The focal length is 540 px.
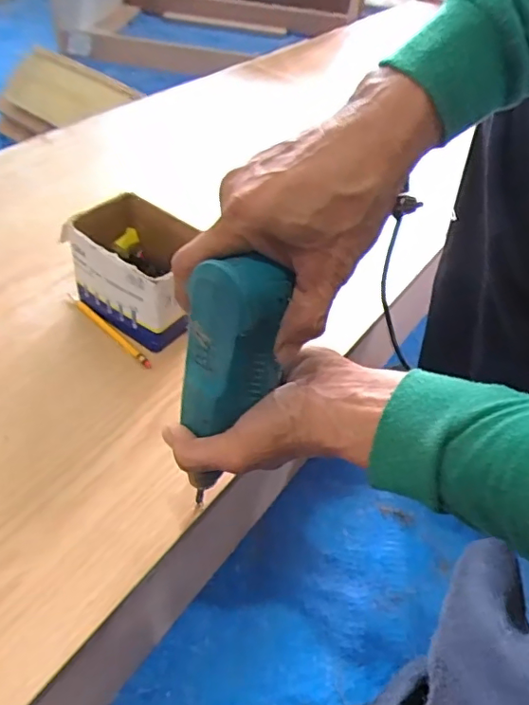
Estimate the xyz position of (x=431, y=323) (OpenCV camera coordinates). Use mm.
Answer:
(188, -32, 608)

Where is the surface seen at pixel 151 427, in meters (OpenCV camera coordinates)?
(-0.111, 0.074, 0.529)

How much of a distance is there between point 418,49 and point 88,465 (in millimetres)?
411

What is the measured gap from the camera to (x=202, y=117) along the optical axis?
3.568ft

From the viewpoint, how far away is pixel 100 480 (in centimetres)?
48.1

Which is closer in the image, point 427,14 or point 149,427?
point 149,427

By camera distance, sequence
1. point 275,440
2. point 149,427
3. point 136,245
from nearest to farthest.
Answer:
point 275,440 → point 149,427 → point 136,245

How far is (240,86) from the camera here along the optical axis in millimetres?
1132

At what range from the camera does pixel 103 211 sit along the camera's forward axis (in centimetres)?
58.2

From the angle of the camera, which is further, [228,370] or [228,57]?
[228,57]

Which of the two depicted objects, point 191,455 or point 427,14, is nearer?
point 191,455

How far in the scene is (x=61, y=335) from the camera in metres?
0.582

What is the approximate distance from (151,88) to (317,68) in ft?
1.944

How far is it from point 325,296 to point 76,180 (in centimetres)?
68.6

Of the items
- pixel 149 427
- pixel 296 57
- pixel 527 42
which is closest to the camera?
pixel 527 42

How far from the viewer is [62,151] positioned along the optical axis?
33.57 inches

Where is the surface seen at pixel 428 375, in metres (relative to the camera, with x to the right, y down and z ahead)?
(0.103, 0.014, 0.338)

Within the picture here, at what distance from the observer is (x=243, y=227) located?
29.9 cm

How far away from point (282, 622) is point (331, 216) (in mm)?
451

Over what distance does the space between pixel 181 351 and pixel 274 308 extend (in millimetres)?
286

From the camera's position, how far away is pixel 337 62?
4.464ft

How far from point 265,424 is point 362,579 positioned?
0.360 meters

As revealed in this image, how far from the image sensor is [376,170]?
29.1 cm
